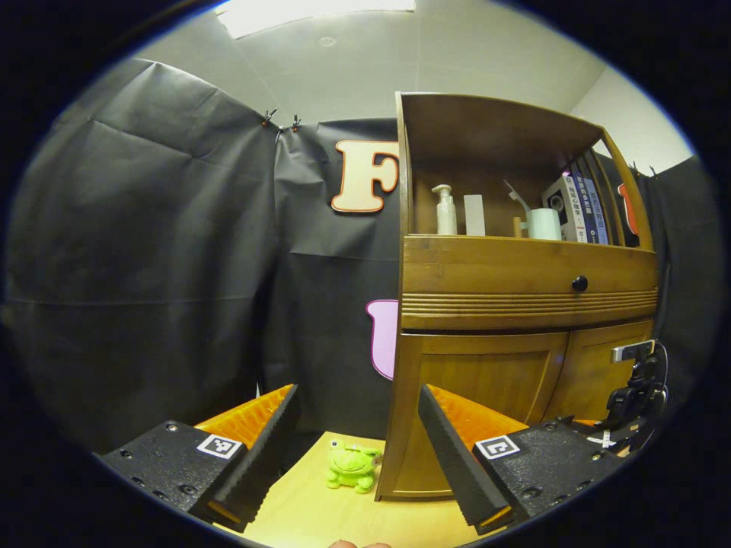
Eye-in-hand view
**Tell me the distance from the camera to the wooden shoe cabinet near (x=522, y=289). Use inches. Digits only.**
12.3

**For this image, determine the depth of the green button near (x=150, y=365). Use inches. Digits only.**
green button not visible

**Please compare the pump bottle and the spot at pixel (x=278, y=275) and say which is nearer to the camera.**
pump bottle

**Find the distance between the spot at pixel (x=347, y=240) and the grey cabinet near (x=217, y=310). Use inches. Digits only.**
can't see any grey cabinet

